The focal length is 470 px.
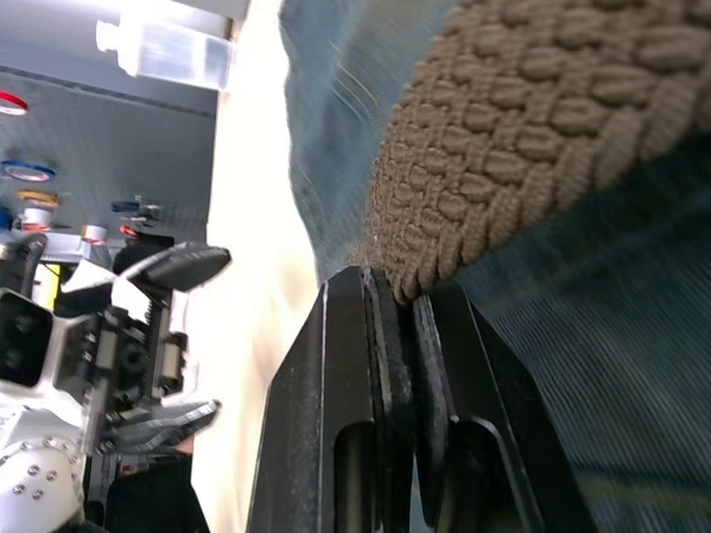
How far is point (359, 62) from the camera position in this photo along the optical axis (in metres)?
0.23

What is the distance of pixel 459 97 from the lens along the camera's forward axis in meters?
0.07

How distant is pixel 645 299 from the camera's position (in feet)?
0.30

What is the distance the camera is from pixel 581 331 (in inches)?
4.07

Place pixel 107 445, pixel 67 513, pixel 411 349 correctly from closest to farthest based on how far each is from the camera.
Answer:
pixel 411 349, pixel 107 445, pixel 67 513

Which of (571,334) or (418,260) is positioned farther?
(571,334)

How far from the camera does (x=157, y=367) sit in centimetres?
25.3

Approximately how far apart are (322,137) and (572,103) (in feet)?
0.73

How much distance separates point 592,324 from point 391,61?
0.16 meters

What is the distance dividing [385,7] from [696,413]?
0.684 feet

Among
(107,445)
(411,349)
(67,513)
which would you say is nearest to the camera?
(411,349)

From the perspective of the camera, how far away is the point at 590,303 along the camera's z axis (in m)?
0.10

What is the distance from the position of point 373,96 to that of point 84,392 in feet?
0.68

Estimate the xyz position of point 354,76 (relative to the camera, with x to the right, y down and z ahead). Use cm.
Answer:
(-0.1, -9.8, 23.7)

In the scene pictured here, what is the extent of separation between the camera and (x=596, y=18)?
62mm

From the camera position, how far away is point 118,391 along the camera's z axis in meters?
0.24

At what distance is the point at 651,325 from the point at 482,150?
0.06 meters

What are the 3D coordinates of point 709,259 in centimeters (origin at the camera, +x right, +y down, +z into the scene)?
(6.6, -0.1, 8.5)

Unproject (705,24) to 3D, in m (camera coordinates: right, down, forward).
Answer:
(0.041, -0.028, 0.052)

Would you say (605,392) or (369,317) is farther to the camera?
(605,392)

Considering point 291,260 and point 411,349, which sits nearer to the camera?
point 411,349

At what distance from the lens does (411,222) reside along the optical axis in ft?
0.24
